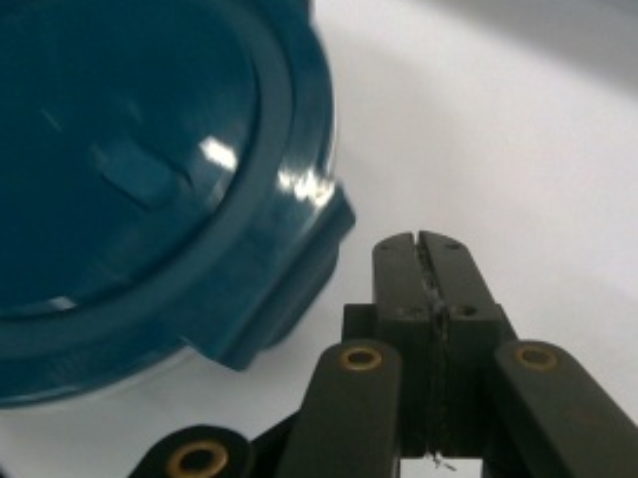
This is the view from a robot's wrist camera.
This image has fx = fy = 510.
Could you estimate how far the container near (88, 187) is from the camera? About 130 mm.
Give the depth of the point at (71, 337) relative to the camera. About 123 mm.
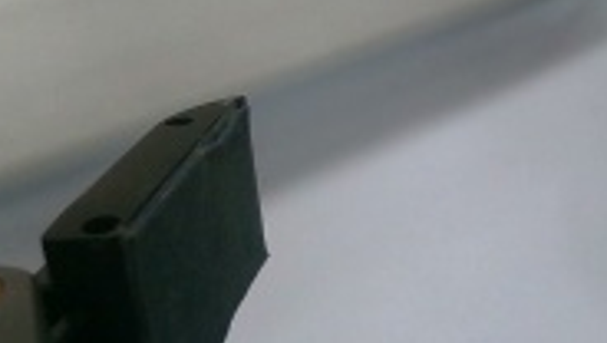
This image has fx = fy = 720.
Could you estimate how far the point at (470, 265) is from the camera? About 283 mm.
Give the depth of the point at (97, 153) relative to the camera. About 275 mm.
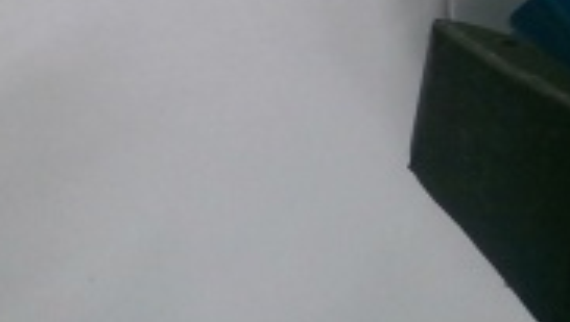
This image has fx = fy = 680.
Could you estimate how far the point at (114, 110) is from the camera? About 231 mm.
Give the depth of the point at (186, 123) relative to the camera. About 243 mm.
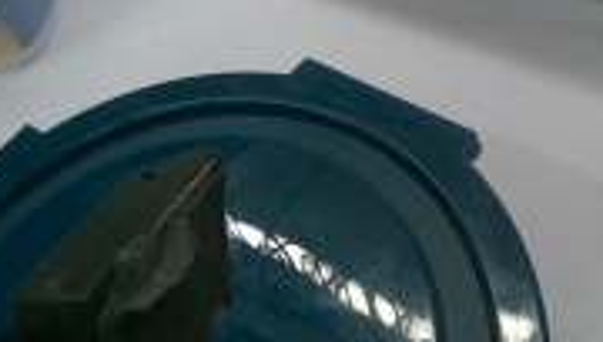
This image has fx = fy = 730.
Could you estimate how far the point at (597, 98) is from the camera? About 239 mm.
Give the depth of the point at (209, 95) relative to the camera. About 185 mm.
